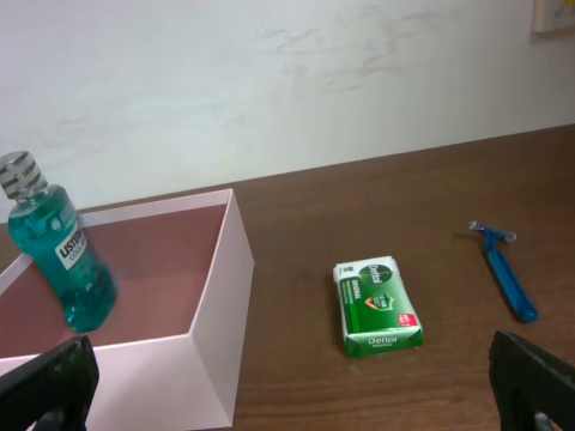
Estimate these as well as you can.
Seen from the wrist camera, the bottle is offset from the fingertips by twenty centimetres to the left.
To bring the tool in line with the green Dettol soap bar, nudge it right.
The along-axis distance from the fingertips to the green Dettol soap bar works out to sixteen centimetres.
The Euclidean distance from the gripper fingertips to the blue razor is thirty-five centimetres.
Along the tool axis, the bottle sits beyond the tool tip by twenty-two centimetres.
